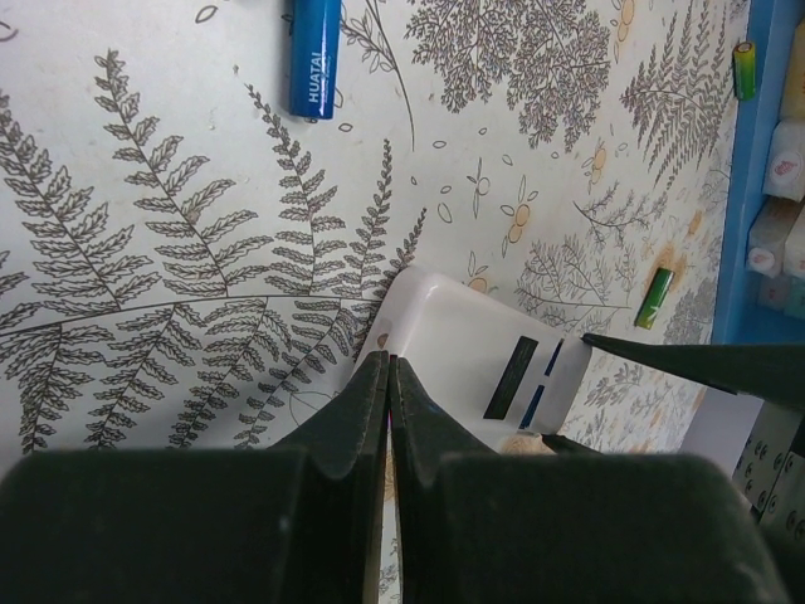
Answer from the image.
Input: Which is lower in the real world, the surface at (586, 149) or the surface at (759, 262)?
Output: surface at (586, 149)
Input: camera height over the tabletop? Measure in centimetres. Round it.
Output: 11
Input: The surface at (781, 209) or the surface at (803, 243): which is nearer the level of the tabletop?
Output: surface at (781, 209)
